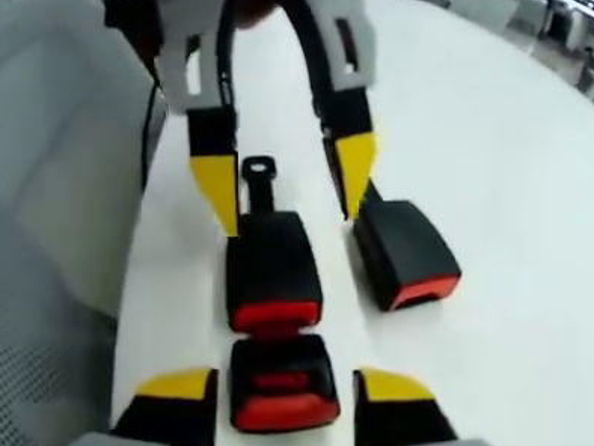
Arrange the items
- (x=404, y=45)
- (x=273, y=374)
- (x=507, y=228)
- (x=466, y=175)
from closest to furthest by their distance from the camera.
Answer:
(x=273, y=374)
(x=507, y=228)
(x=466, y=175)
(x=404, y=45)

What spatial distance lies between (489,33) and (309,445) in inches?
58.62

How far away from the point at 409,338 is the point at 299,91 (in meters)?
0.31

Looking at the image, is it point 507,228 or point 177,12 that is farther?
point 507,228

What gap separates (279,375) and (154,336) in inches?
3.28

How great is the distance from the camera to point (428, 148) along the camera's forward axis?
311 millimetres

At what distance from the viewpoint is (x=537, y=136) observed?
383mm

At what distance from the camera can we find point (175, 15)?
0.356 ft

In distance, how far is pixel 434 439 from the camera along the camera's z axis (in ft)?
0.21

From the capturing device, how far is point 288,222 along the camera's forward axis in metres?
0.19

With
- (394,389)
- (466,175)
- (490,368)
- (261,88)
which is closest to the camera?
(394,389)

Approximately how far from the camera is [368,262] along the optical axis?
0.20m

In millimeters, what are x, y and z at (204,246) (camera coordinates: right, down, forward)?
(-63, 16, 210)

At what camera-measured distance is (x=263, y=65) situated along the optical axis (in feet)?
1.40

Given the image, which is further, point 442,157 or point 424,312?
point 442,157

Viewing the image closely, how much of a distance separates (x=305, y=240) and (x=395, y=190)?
11.8 cm

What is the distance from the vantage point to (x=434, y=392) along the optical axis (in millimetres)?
154

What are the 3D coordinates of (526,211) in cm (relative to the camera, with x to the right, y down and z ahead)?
(23.3, -1.3, 26.2)

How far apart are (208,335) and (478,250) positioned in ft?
0.68

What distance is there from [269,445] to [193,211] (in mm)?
168

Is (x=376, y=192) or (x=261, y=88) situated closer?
(x=376, y=192)

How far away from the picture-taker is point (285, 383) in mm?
127

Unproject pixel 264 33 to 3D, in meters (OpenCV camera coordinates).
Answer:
(-0.057, -0.374, 0.550)
